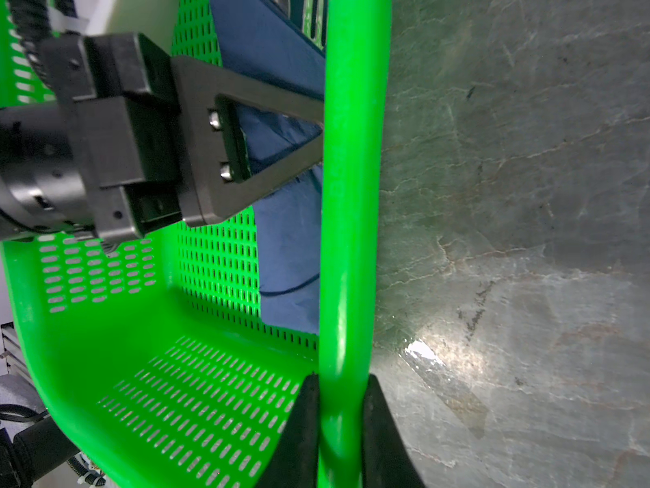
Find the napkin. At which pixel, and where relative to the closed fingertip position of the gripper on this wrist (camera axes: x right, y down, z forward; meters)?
[289,261], offset (-0.025, -0.037, 0.074)

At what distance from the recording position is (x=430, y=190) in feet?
0.495

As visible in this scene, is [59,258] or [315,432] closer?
[315,432]

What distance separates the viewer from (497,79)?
128 mm

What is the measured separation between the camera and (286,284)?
17.4cm

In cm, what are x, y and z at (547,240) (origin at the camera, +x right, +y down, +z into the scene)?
(10.9, -0.2, 12.9)

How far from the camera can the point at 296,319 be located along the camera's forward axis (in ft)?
0.609

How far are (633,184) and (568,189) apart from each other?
0.074 ft

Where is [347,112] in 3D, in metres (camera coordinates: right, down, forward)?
(0.006, -0.030, 0.066)

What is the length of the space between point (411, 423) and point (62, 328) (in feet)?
0.830

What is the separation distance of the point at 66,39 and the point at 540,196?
19.4 centimetres

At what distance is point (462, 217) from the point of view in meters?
0.145

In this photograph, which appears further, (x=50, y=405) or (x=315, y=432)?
(x=50, y=405)

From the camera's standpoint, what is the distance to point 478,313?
149 mm

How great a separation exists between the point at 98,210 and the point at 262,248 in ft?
0.278

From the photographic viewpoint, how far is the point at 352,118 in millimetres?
66

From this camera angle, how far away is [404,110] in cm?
15.1

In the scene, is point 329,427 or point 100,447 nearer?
point 329,427
